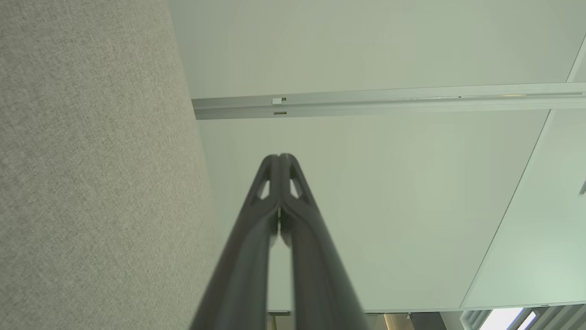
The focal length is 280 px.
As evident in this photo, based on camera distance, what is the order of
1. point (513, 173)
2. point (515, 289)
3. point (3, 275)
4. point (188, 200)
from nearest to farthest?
point (3, 275), point (188, 200), point (513, 173), point (515, 289)

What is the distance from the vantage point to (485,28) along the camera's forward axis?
1.992 feet

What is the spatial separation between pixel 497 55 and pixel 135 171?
773 mm

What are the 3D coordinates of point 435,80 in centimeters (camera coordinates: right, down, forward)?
(34.3, -20.4, 68.0)

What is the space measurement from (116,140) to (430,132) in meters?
0.758

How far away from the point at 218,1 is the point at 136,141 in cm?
48.0

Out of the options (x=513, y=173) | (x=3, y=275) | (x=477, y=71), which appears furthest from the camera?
(x=513, y=173)

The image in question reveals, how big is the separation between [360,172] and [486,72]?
1.288ft

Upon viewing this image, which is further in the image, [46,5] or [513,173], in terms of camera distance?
[513,173]

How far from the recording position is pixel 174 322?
31.9 centimetres

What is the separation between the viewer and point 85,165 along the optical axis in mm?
179

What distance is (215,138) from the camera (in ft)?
2.598

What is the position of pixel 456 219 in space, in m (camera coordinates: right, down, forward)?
(0.534, 0.178, 0.953)

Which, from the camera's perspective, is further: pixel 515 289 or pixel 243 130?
pixel 515 289

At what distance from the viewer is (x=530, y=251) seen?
3.401ft

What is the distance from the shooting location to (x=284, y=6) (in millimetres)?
588

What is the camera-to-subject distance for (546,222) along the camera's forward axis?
960 millimetres

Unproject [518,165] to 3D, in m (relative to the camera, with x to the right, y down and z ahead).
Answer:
(0.647, -0.001, 0.828)

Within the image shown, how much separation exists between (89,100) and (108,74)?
0.107ft

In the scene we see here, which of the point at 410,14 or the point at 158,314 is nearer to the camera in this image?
the point at 158,314

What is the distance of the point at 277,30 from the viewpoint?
61.8 centimetres

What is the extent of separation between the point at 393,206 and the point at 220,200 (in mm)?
556

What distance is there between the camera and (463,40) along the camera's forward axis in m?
0.624
